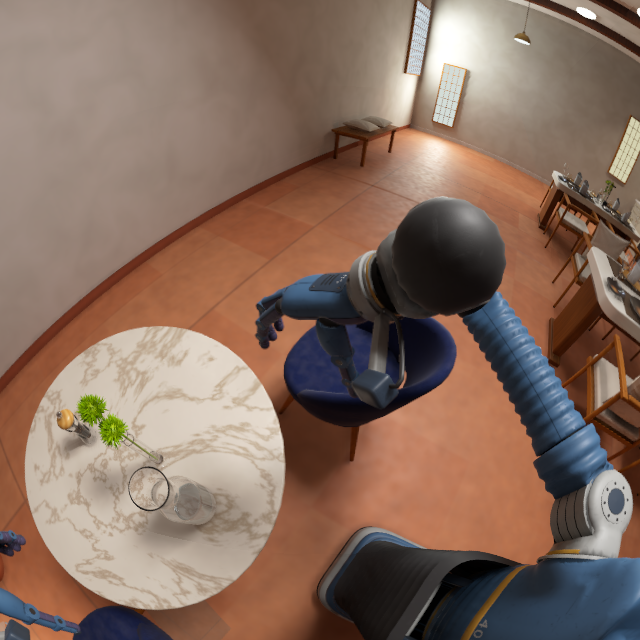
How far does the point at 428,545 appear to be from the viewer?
1046 millimetres

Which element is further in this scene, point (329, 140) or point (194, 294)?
point (329, 140)

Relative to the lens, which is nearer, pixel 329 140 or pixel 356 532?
pixel 356 532

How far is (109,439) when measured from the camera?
0.39 meters

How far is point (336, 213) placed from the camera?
8.930 feet

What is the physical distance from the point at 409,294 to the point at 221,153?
2692 mm

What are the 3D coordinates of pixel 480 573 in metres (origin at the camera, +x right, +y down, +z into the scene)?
(0.370, 0.584, 0.439)

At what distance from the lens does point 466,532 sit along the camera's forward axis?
1073 millimetres

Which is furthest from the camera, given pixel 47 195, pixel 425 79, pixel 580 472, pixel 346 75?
pixel 425 79

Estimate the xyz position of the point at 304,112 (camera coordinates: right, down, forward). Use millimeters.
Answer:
(-176, -2361, 2829)

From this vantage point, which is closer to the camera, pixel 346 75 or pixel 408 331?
pixel 408 331

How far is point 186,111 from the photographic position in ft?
5.66

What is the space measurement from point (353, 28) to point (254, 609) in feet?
17.22

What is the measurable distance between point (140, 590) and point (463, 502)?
1.41 m

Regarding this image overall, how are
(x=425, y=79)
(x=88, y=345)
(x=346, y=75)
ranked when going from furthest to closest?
(x=425, y=79) → (x=346, y=75) → (x=88, y=345)

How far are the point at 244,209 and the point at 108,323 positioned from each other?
164.1 centimetres

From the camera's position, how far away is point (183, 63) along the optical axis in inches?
56.05

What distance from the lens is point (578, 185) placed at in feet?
8.68

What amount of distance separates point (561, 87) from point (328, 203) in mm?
5724

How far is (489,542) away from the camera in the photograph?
1.02 m

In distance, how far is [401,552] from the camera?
62.6 centimetres

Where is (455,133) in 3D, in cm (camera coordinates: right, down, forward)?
(300.7, -413.9, 525.4)

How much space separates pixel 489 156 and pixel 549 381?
22.518 ft
